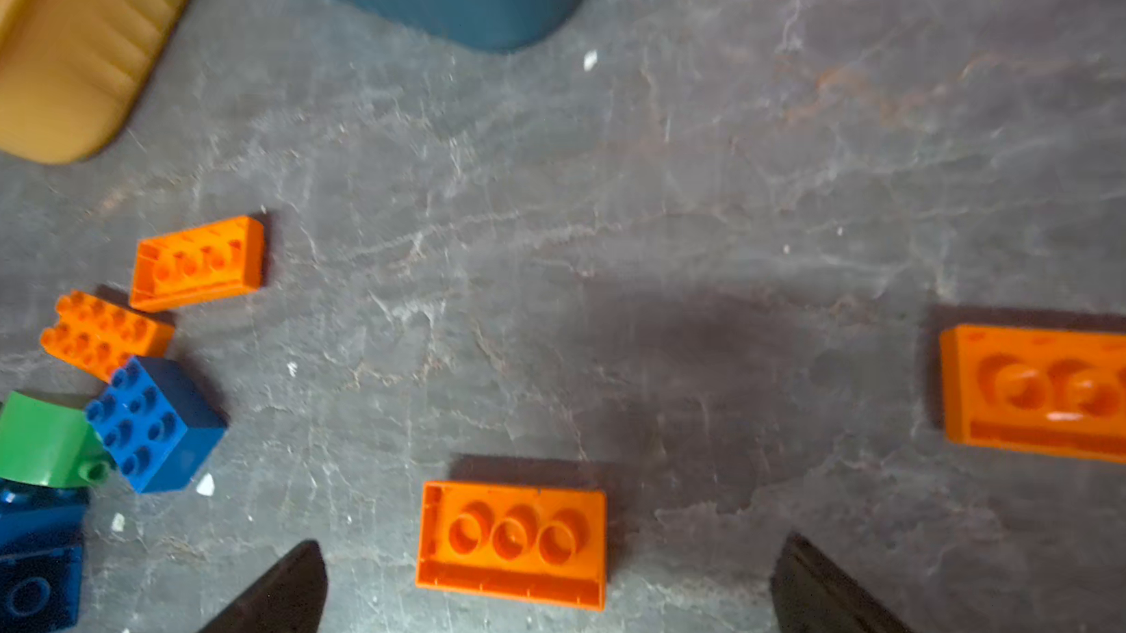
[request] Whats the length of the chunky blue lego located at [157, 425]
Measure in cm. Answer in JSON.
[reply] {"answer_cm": 5.3}
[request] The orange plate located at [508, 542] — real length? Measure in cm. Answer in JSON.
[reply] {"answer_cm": 6.4}
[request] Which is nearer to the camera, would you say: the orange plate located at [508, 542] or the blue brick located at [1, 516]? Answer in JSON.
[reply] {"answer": "orange plate"}
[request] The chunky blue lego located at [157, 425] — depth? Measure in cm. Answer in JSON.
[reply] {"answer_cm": 19.0}
